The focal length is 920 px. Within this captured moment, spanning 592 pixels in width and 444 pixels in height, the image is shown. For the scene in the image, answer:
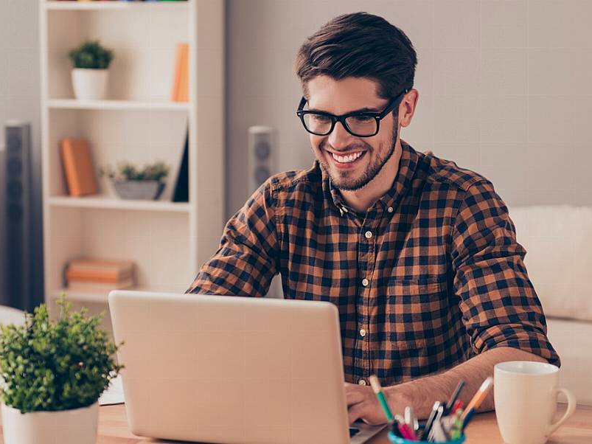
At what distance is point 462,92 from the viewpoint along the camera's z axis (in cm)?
344

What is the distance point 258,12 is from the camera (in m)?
3.60

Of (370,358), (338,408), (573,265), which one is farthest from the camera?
(573,265)

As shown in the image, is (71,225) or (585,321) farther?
(71,225)

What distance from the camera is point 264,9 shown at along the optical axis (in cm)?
359

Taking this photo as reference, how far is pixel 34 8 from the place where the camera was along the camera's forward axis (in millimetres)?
3768

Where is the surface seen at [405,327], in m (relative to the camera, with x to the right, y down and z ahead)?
(0.21, 0.20, 1.75)

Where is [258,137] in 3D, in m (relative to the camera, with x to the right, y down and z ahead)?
(-0.14, -0.32, 3.47)

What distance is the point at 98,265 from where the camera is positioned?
370 cm

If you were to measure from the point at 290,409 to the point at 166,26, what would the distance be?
2.65 metres

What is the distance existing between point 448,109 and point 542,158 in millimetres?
384

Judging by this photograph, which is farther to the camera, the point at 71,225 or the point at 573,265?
the point at 71,225

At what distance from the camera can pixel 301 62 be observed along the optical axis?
5.68 ft

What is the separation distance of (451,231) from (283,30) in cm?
203

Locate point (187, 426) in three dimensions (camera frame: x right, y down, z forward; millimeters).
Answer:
(-149, 280, 1263)

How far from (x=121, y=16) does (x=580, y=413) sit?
8.98 feet

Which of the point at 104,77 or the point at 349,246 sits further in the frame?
the point at 104,77

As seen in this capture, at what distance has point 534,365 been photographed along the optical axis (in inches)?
50.1

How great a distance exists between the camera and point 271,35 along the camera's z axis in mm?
3602

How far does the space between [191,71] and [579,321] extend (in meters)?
1.63

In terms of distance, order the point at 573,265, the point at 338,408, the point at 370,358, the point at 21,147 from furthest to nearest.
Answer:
the point at 21,147 → the point at 573,265 → the point at 370,358 → the point at 338,408

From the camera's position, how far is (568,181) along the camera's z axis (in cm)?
337

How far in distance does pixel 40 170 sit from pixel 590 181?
2.20m
